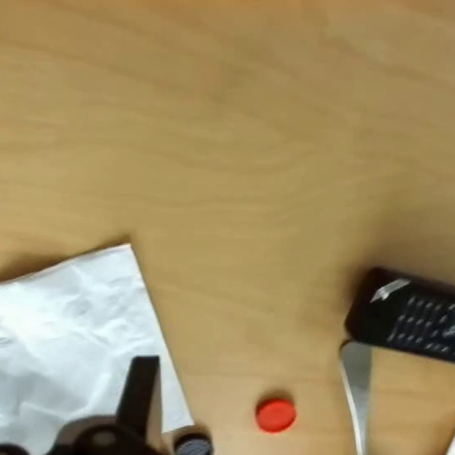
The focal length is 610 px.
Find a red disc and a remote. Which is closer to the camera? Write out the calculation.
Red disc: at (276, 415), depth ≈ 47.1 cm
Remote: at (452, 318), depth ≈ 42.7 cm
Comparison: 42.7 < 47.1
Closer: remote
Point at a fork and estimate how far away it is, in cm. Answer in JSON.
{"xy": [361, 421], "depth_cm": 48.6}
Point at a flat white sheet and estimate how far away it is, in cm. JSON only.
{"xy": [25, 339], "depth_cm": 40.0}
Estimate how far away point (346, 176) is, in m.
0.385
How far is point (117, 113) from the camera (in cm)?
34.2
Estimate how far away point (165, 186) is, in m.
0.368
